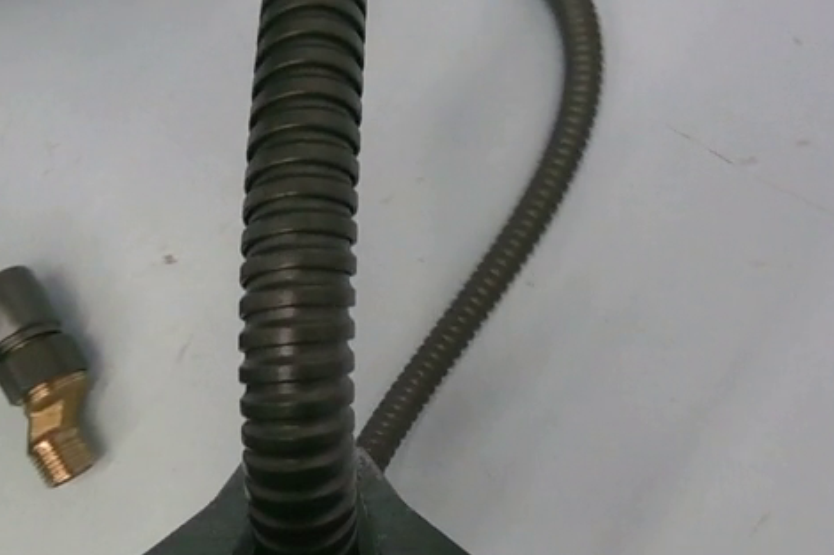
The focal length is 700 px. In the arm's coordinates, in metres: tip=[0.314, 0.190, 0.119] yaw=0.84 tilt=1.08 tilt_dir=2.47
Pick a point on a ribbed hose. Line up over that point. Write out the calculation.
Ribbed hose: at (300, 203)
Where the gripper would land: (309, 459)
Offset right in the picture ≈ 0.009 m
Offset up in the picture ≈ 0.026 m
Picture right, in the arm's axes = (cos(yaw), sin(yaw)) = (cos(0.84), sin(0.84)) = (0.667, 0.745)
Picture up, in the arm's axes = (-sin(yaw), cos(yaw)) = (-0.745, 0.667)
Move = offset right · picture right + offset up · picture up = 0.009 · (0.667, 0.745) + 0.026 · (-0.745, 0.667) = (-0.013, 0.024) m
New position = tip + move = (0.314, 0.190) + (-0.013, 0.024) = (0.301, 0.214) m
Distance to move = √((-0.013)² + 0.024²) = 0.027 m
Lined up to begin with (within 0.02 m)? 0.027 ≥ 0.02, so no
